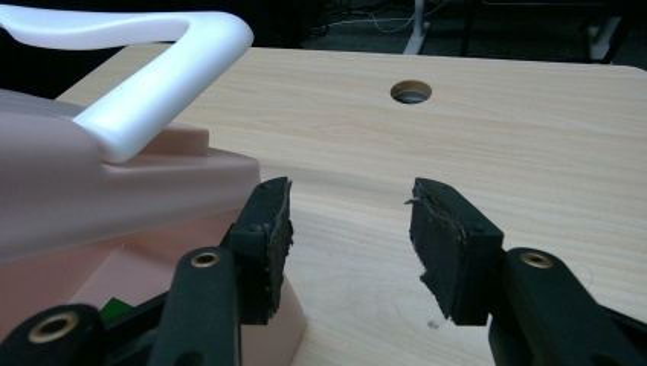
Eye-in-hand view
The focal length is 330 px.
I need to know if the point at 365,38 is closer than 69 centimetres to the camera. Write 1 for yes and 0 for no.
0
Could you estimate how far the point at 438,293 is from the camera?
8.3 centimetres.
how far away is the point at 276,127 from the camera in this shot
40.0 centimetres.
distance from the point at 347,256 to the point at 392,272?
3.9 centimetres.
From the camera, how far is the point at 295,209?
31.8 centimetres.
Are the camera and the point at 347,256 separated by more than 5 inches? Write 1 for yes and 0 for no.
1
